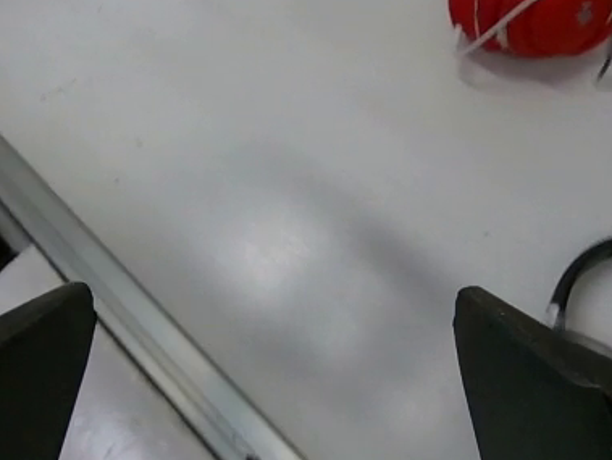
Looking at this photo, what's the depth of the surface at x=302, y=81 in mm? Answer in a sentence. Answer: The camera sees the surface at x=302, y=81 at a depth of 544 millimetres.
The surface at x=336, y=383: more than 200 millimetres from the lens or not? Answer yes or no. Answer: Yes
What's the z-distance of the surface at x=494, y=334 from the camera in mm? Answer in a sentence. Answer: The surface at x=494, y=334 has a depth from the camera of 119 millimetres.
In this picture, how far from the camera is the surface at x=528, y=434 in mm? Answer in a sentence. Answer: From where the picture was taken, the surface at x=528, y=434 is about 102 millimetres away.
Quick one: the surface at x=326, y=373 or the surface at x=141, y=194, which is farther out from the camera? Answer in a sentence. Answer: Of the surface at x=141, y=194 and the surface at x=326, y=373, the one sitting further away is the surface at x=141, y=194.
How much is the distance from the surface at x=141, y=194 to the surface at x=86, y=299 in mm? Answer in a sentence. Answer: The segment joining the surface at x=141, y=194 and the surface at x=86, y=299 has a length of 401 millimetres.
How far does the camera sit from the surface at x=86, y=299 in mm? Answer in a sentence. Answer: The camera's distance to the surface at x=86, y=299 comes out to 146 millimetres.
